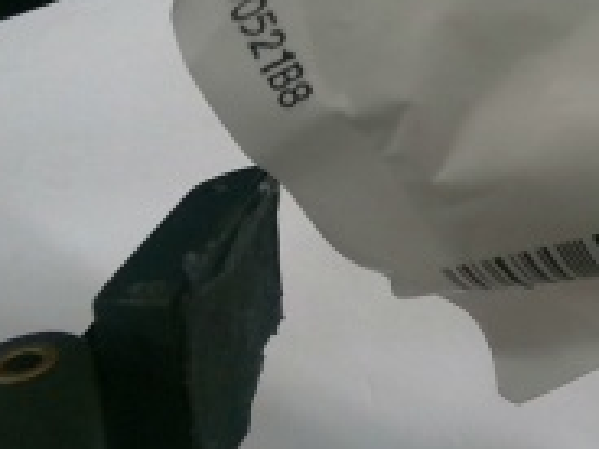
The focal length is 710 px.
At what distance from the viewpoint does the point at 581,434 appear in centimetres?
15.1

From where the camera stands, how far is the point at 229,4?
7.5 centimetres

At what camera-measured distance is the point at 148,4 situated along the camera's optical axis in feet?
1.178

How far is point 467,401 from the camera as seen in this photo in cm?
16.2

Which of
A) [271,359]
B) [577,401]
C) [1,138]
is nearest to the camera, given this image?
[577,401]

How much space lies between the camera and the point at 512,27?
62mm

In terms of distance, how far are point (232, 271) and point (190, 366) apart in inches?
0.49

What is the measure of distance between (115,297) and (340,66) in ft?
0.103

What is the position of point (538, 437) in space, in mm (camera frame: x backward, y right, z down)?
(-153, 53, 47)

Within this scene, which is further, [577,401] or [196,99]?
[196,99]

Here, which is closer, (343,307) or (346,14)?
(346,14)

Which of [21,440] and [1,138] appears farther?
[1,138]

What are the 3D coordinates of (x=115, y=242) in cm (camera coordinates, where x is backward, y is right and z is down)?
(-22.4, -5.3, 0.5)

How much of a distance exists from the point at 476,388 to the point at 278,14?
118mm

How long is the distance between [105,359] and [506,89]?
47mm

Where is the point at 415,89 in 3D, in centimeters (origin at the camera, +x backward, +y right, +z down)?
(-6.8, 1.1, -1.3)

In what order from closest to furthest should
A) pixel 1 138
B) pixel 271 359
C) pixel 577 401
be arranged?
pixel 577 401, pixel 271 359, pixel 1 138

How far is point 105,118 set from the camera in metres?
0.279

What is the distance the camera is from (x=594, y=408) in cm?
15.5

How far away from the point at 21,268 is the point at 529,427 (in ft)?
0.486

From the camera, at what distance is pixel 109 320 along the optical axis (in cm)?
7.4

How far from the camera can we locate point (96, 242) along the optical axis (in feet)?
0.738

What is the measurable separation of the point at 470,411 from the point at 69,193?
15.0 centimetres
